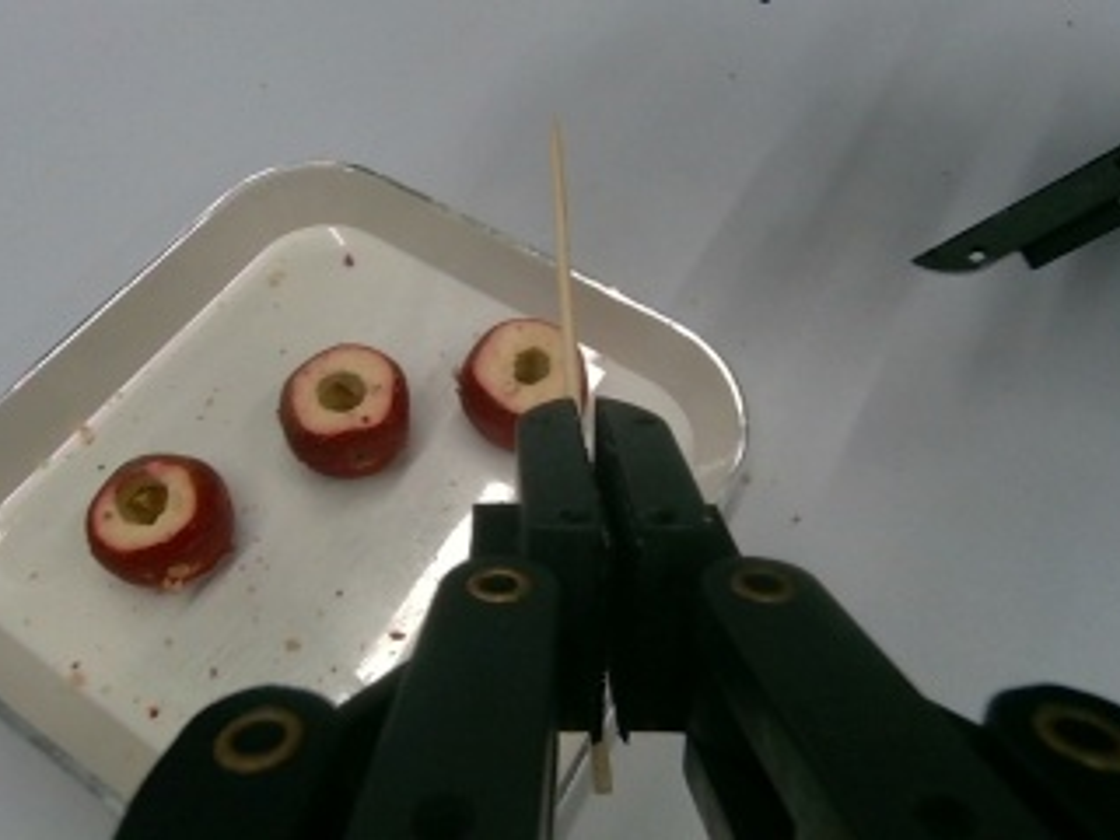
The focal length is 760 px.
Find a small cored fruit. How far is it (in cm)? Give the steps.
Pixel: (159, 516)
Opposite edges: (159, 456), (159, 586)
Apparent size = 586 - 456 = 130 px
Real size ≈ 2.7 cm
Distance = focal length * real size / apparent size = 760 * 2.7 / 130 = 15.8 cm
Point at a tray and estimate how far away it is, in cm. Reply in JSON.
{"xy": [323, 257], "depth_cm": 21.5}
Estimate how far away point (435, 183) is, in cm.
23.5
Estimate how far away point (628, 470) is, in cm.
8.4
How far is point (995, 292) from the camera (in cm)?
22.1
